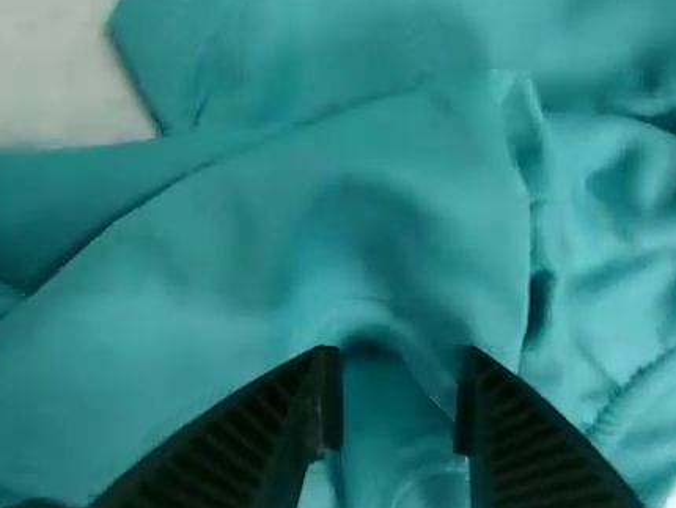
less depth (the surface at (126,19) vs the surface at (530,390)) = The surface at (530,390).
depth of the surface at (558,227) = 15 cm.
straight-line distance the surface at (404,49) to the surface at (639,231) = 6 cm.
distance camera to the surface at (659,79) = 14 cm.
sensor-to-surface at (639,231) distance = 15 cm.
